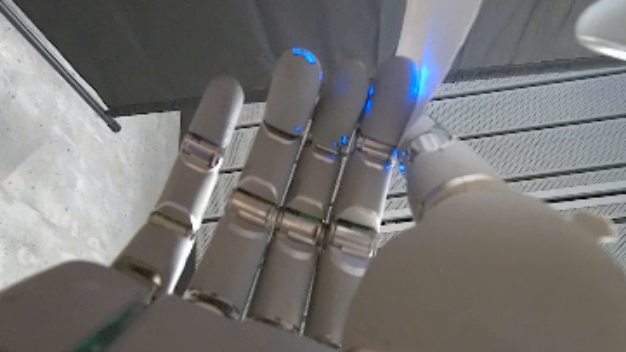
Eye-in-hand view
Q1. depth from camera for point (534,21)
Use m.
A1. Approximately 0.720 meters

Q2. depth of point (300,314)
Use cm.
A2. Approximately 11.4 centimeters

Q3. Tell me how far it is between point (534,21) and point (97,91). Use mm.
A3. Approximately 835 millimeters

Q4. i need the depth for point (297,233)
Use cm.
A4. Approximately 12.4 centimeters

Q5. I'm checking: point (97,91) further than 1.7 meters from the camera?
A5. No

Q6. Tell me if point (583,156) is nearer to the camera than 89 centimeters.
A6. No

